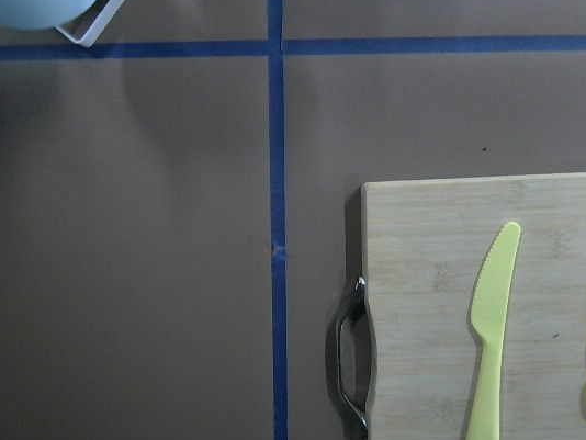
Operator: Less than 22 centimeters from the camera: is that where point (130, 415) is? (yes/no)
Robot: No.
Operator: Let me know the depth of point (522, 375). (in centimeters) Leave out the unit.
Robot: 34.1
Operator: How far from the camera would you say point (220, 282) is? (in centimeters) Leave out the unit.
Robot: 34.7
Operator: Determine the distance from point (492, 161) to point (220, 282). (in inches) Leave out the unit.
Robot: 7.8
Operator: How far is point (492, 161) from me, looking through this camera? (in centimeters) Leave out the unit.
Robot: 34.1
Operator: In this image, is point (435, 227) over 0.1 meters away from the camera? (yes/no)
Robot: Yes.
